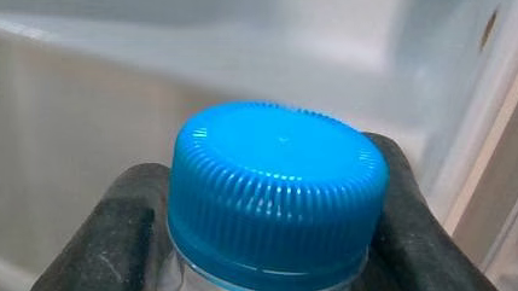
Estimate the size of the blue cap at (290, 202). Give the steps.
Real size ≈ 2.9 cm
Endpoints: (171, 179), (377, 220)
Size in pixels = sqrt((377 - 171)^2 + (220 - 179)^2) = 210 px
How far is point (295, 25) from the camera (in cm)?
26.7
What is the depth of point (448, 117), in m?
0.216
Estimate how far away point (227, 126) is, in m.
0.073
